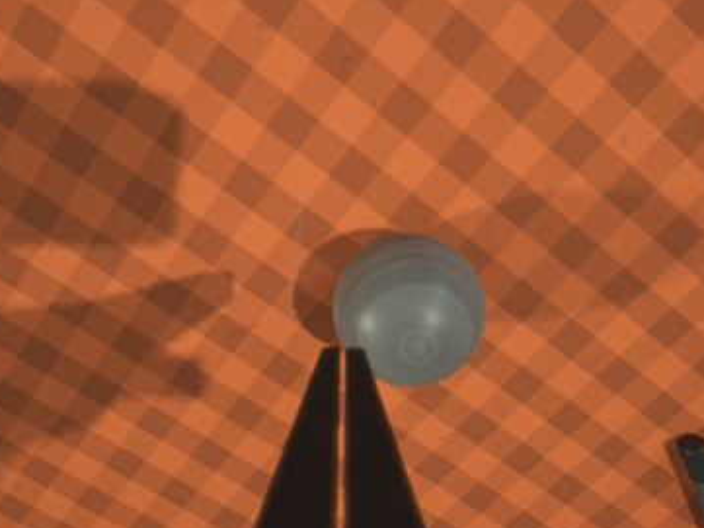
> Where along the depth axis is the spot at pixel [108, 127], counting from the camera? Give it in cm. Answer in a sentence.
The spot at pixel [108, 127] sits 13.3 cm from the camera.
> Figure out whether the ball near [410, 308] or the spot at pixel [648, 123] is nearer the camera. Answer in a sentence.
Between the spot at pixel [648, 123] and the ball near [410, 308], the one closer to the camera is the ball near [410, 308].
> So how far away from us is the spot at pixel [201, 232] in this picture? Give it in cm. Answer in a sentence.
The distance from the camera to the spot at pixel [201, 232] is 14.5 cm.
